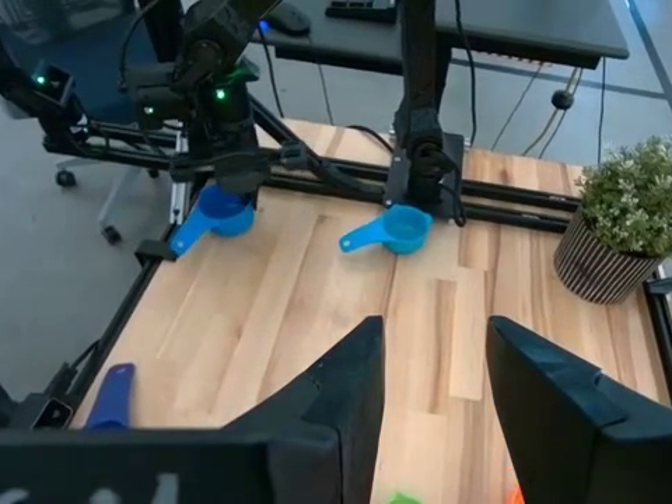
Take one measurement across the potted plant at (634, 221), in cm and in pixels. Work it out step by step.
Physical span: about 14.4 cm
Edge pixels: (594, 168), (662, 259)
Apparent span = sqrt((662 - 594)^2 + (259 - 168)^2) = 114 px
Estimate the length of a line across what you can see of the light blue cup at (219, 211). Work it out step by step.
Physical span: about 9.9 cm
Edge pixels: (181, 225), (249, 201)
Apparent span = sqrt((249 - 181)^2 + (225 - 201)^2) = 72 px
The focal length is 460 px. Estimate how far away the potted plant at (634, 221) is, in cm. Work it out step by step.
Depth = focal length * physical span / apparent span = 460 * 14.4 / 114 = 58.1 cm
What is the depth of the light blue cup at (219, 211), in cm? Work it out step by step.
Depth = focal length * physical span / apparent span = 460 * 9.9 / 72 = 63.2 cm
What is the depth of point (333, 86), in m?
2.340
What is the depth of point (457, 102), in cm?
243.8
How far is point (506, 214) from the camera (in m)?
0.758
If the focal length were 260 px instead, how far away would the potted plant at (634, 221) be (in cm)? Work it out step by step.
Depth = focal length * physical span / apparent span = 260 * 14.4 / 114 = 32.8 cm
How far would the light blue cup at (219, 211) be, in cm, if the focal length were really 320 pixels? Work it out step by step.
Depth = focal length * physical span / apparent span = 320 * 9.9 / 72 = 44.0 cm
